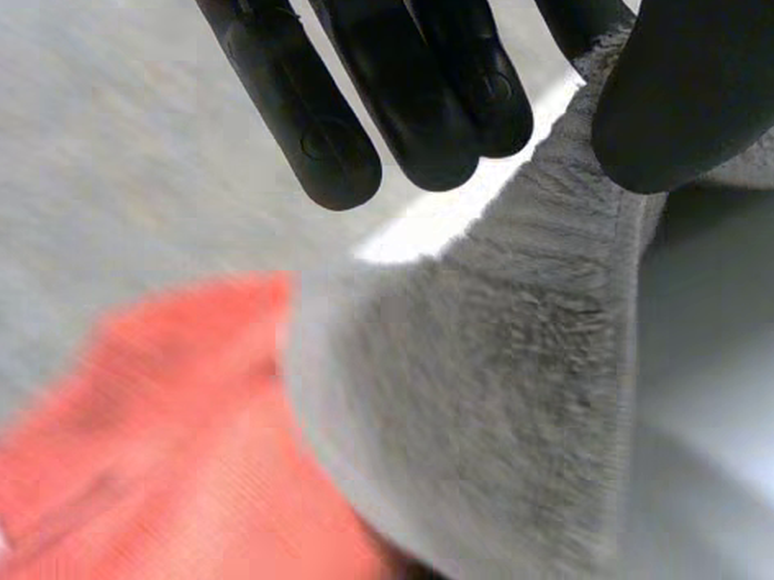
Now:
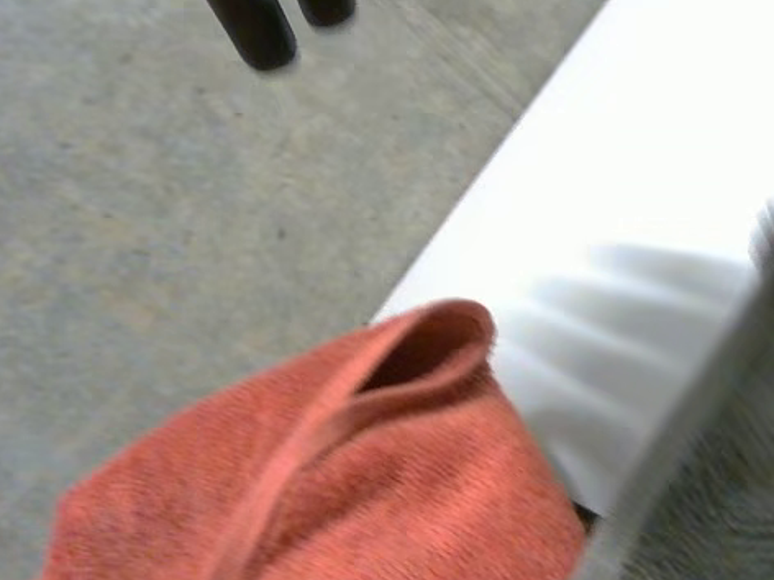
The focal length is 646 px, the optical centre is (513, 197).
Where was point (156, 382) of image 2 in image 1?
[148, 277]
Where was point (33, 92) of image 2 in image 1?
[110, 14]
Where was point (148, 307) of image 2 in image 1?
[157, 213]
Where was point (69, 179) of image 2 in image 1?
[120, 92]
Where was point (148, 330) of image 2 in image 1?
[152, 232]
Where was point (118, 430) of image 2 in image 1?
[107, 308]
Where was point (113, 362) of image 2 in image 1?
[118, 252]
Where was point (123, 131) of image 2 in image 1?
[174, 64]
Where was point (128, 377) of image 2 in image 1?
[126, 267]
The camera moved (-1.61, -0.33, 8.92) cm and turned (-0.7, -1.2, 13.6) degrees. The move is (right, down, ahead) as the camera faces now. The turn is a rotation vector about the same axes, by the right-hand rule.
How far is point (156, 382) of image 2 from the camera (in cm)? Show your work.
In image 1: (148, 277)
Lens distortion: small
Without the rotation = (148, 277) rotated by (0.7, 1.2, -13.6) degrees = (194, 349)
Disparity in x = 194 - 156 = 38 px
Pixels from centre = 194 - 513 = -319 px
Depth = (focal length × move right - pixels from centre × move ahead) / disparity = (646 × (-1.61) - (-319) × 8.92) / 38 = (-1040.06 - (-2845.48)) / 38 = 1805.42 / 38 = 47.5 cm
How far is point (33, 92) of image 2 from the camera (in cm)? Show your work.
In image 1: (110, 14)
Lens distortion: small
Without the rotation = (110, 14) rotated by (0.7, 1.2, -13.6) degrees = (95, 105)
Disparity in x = 95 - 33 = 62 px
Pixels from centre = 95 - 513 = -418 px
Depth = (focal length × move right - pixels from centre × move ahead) / disparity = (646 × (-1.61) - (-418) × 8.92) / 62 = (-1040.06 - (-3728.56)) / 62 = 2688.5 / 62 = 43.4 cm
